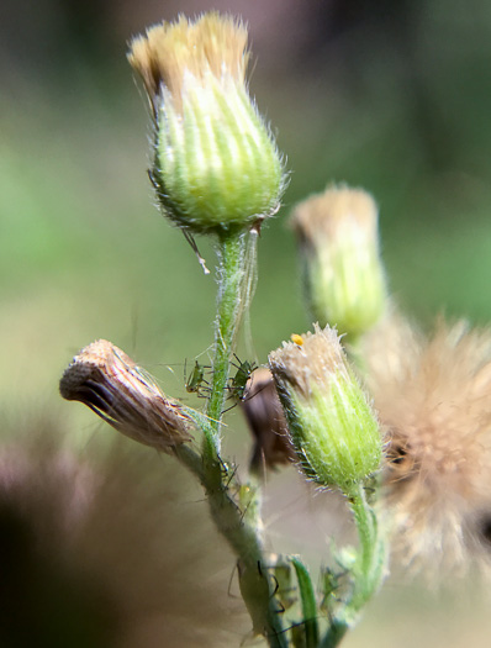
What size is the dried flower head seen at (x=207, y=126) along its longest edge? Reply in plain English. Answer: The longest visible dimension of the dried flower head seen at (x=207, y=126) is 1.0 centimetres.
